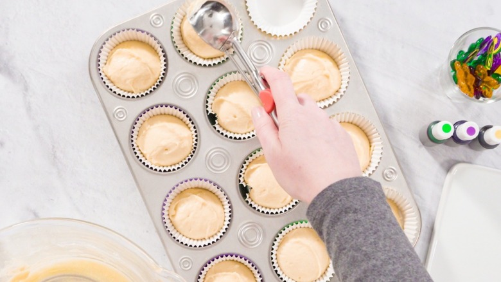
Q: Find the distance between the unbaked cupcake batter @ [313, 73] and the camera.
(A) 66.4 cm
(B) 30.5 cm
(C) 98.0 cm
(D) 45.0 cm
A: (A) 66.4 cm
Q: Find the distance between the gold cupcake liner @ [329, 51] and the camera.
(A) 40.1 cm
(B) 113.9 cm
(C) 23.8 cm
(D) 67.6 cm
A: (D) 67.6 cm
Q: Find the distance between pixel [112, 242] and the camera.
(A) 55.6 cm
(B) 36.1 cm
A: (A) 55.6 cm
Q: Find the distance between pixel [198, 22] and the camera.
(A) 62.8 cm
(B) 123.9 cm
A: (A) 62.8 cm
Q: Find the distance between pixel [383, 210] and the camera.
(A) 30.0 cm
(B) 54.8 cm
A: (B) 54.8 cm
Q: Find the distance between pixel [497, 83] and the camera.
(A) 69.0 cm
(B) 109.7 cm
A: (A) 69.0 cm
